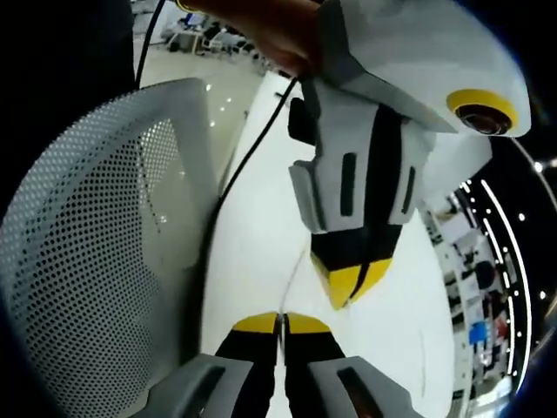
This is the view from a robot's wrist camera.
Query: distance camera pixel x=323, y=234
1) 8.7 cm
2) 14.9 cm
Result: 1
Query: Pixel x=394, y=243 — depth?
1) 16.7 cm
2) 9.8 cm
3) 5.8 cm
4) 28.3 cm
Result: 2
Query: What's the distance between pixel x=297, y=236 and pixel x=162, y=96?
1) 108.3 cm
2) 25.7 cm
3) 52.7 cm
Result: 2
